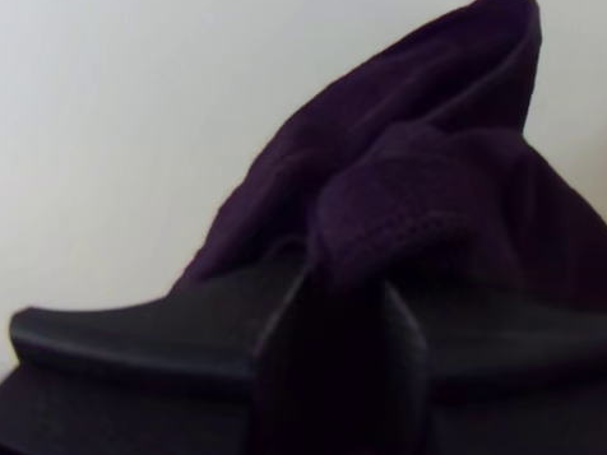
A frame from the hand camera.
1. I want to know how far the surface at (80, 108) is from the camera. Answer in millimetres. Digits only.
386
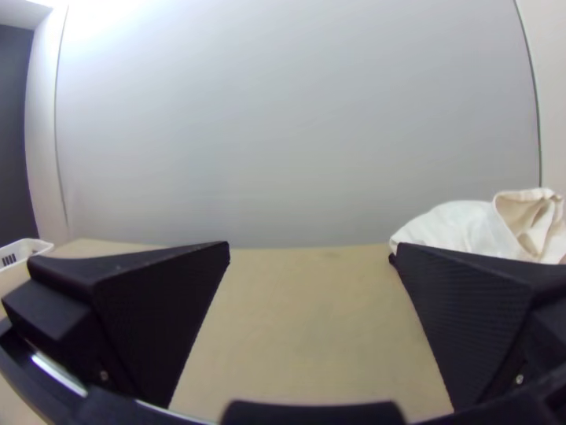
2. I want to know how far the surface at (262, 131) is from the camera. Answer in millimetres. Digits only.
664
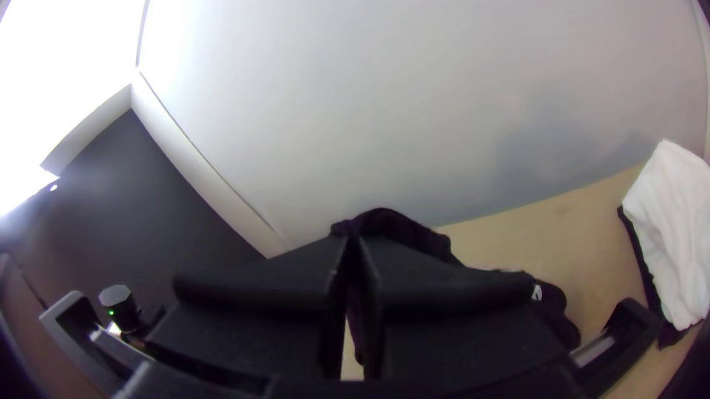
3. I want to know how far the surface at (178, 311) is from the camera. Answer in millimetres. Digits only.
34
